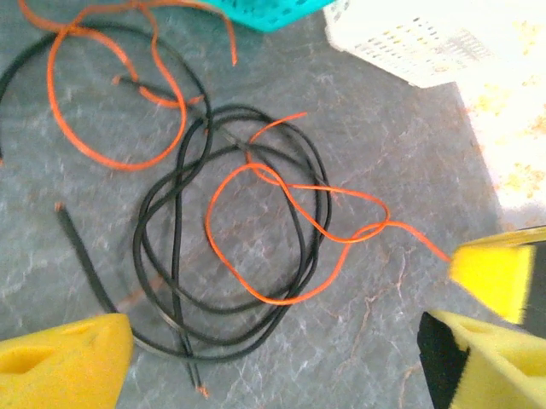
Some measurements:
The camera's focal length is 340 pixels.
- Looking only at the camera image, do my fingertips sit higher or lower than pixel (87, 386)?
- higher
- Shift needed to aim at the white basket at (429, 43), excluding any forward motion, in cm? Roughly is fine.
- 14 centimetres to the right; 7 centimetres up
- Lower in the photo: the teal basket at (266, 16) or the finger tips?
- the finger tips
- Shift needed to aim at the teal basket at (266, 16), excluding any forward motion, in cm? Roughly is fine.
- 1 centimetre to the left; 9 centimetres up
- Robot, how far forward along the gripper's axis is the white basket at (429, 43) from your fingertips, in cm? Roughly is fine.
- approx. 27 centimetres
